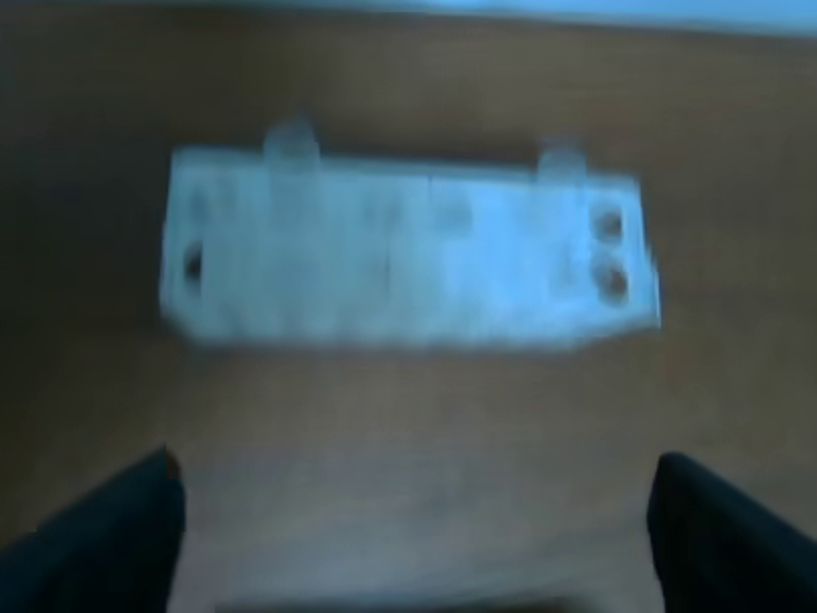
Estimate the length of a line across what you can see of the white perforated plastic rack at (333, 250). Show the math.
Real size ≈ 18.0 cm
Edges: (165, 232), (644, 240)
Size in the image = √((644 − 165)² + (240 − 232)²) = 479 px
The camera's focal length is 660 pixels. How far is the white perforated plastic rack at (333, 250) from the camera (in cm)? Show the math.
Distance = focal length × real size / size in the image = 660 × 18.0 / 479 = 24.8 cm
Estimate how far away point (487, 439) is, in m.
0.315
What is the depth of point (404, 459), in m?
0.305
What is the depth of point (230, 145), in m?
0.329
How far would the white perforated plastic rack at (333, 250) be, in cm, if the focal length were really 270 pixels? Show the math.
Distance = focal length × real size / size in the image = 270 × 18.0 / 479 = 10.1 cm
